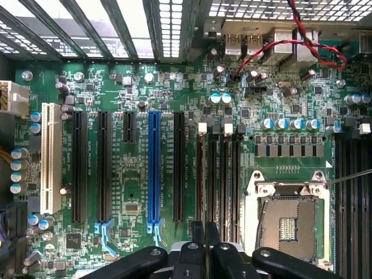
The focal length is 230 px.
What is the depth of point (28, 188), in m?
0.186
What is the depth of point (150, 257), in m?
0.089
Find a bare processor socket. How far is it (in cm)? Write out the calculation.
Location: (288, 218)
Opposite edges: (243, 219), (328, 219)
Span in the image = 328 - 243 = 85 px
Real span ~ 7.7 cm
Distance = focal length * real span / span in the image = 230 * 7.7 / 85 = 20.8 cm
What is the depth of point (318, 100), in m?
0.203
